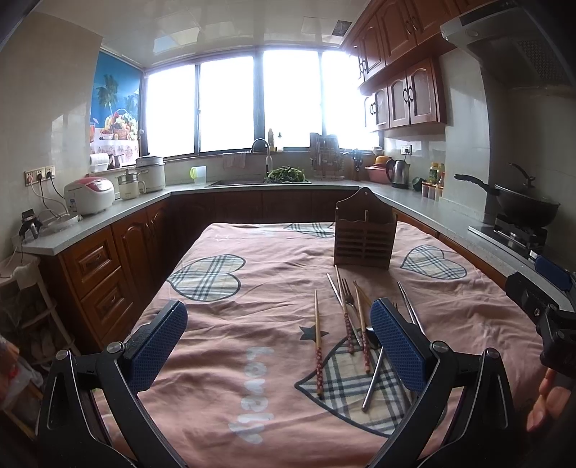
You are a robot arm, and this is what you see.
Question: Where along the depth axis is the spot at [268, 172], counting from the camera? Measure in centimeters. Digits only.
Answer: 191.8

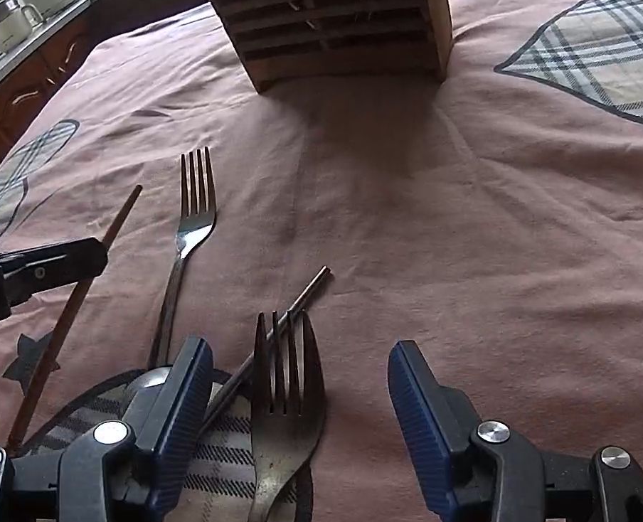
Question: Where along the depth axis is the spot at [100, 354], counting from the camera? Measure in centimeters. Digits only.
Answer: 18.9

